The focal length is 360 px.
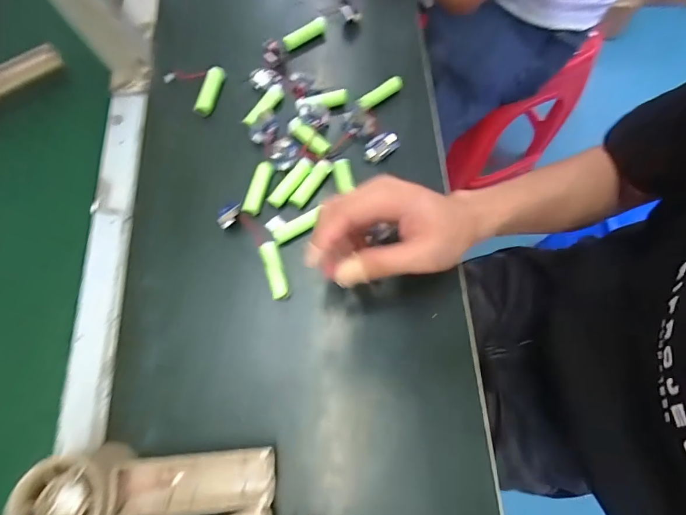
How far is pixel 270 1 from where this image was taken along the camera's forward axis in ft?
1.49

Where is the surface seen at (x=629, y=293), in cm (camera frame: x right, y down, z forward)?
(30.8, 3.9, 39.2)

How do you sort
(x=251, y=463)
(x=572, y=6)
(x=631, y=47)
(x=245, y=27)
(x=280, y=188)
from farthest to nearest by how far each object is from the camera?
(x=631, y=47) → (x=572, y=6) → (x=245, y=27) → (x=280, y=188) → (x=251, y=463)

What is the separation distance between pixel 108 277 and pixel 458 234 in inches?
12.01

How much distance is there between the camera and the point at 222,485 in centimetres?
25.4

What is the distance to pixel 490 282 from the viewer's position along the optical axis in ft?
1.50

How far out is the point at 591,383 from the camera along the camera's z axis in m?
0.40

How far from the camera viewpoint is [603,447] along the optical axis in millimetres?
371

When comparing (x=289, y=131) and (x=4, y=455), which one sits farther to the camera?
(x=4, y=455)

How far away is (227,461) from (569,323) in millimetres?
387

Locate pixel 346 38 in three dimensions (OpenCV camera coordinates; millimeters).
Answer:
(4, -256, 427)

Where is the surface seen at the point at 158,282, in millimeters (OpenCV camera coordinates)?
(-177, 24, 349)

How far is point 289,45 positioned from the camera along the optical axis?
400mm

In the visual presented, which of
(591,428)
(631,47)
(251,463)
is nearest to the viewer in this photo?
(251,463)

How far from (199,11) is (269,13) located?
0.286ft

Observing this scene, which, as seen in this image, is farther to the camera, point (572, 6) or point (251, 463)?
point (572, 6)

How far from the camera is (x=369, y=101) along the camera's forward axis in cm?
36.9

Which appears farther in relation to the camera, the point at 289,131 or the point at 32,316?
the point at 32,316

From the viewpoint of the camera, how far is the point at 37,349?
19.00 inches

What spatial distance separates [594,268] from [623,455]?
0.19m

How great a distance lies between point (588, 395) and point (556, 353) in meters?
0.05

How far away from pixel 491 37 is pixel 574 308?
457mm

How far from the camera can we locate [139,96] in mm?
386
